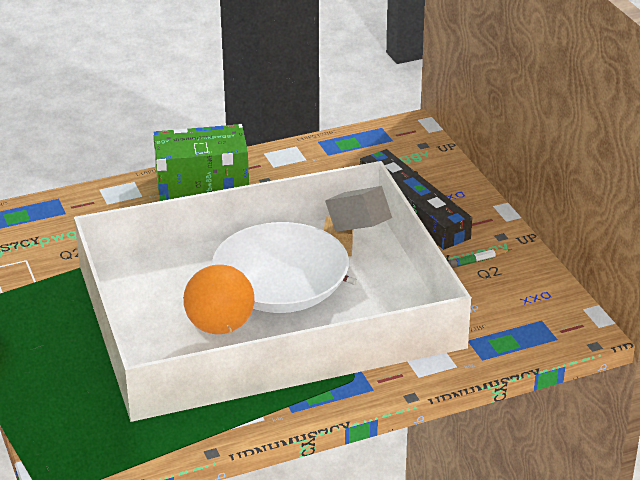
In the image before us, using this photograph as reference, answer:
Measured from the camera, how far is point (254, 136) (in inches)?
126.20

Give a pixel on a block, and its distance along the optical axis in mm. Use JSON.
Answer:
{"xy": [358, 209], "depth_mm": 1836}

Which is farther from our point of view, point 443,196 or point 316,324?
point 443,196

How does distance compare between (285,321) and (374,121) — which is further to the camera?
(374,121)

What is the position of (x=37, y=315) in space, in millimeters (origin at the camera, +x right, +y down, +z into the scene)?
(-339, 91, 1817)

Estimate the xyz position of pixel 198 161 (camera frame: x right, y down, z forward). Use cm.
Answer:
(-15.8, -10.2, 197.5)

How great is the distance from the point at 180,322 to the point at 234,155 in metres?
0.279

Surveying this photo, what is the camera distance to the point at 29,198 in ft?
6.631

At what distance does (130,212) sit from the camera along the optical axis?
187.0 cm

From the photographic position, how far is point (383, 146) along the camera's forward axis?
83.54 inches

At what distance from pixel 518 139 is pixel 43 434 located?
71.2 cm

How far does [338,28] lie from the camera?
4052 millimetres

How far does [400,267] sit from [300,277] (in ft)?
0.416

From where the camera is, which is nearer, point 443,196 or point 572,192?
point 572,192

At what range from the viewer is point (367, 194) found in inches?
71.81

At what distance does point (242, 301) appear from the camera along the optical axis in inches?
67.18

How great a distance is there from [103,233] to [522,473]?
0.718 metres

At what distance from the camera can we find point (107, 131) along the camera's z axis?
363.5 centimetres
